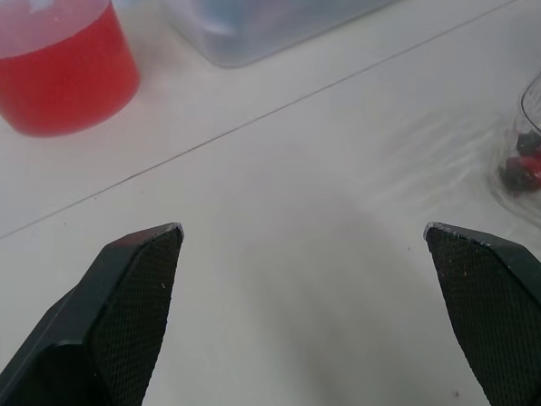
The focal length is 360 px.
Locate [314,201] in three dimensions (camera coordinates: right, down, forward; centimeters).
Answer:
(3.6, -0.1, 29.2)

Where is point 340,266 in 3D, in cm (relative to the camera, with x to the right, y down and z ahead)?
(5.0, 4.5, 25.1)

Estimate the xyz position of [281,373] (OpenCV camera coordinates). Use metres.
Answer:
(0.007, 0.099, 0.206)

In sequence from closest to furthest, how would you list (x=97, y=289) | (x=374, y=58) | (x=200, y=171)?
1. (x=97, y=289)
2. (x=200, y=171)
3. (x=374, y=58)

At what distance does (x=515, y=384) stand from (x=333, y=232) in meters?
0.208

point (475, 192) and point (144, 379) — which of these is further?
point (475, 192)

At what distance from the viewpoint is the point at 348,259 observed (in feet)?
0.834

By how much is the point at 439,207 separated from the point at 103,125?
352 millimetres

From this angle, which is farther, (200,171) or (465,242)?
(200,171)

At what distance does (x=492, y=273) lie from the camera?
0.231ft

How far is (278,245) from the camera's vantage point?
0.268 m

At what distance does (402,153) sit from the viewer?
31.8 centimetres

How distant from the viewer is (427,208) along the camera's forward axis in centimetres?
27.8

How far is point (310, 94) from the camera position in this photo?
0.388 m

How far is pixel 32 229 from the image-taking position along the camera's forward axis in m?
0.308

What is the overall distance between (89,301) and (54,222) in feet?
0.971

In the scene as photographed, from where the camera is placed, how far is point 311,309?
9.13 inches

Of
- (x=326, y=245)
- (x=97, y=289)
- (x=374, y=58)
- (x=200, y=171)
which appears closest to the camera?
(x=97, y=289)

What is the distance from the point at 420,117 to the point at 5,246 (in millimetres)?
389

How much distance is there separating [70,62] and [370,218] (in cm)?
31.3

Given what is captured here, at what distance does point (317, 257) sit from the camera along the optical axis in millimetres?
258

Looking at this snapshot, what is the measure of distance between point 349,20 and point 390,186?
283 millimetres

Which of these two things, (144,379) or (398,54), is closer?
(144,379)
